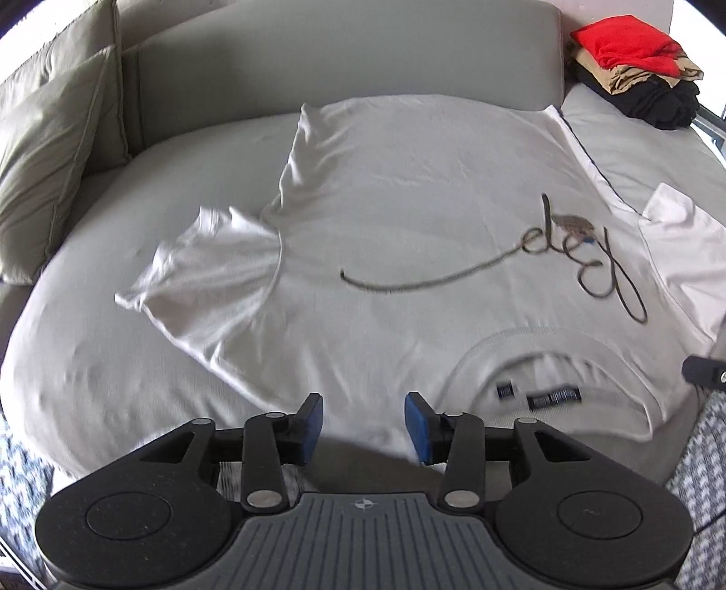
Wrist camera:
Q: Give the 3D distance separating point (288, 123) and point (625, 408).
(1) 55.3 cm
(2) 25.3 cm
A: 1
Q: I need the depth offset of point (243, 76) relative to point (578, 257), please.
(1) 20.4 cm
(2) 10.0 cm
A: 1
Q: From where this photo was taken, how far away is point (457, 221)?
(1) 30.0 cm
(2) 52.8 cm
A: 1
Q: Is point (288, 123) nearer the camera than point (559, 379) is?
(1) Yes
(2) No
A: 2
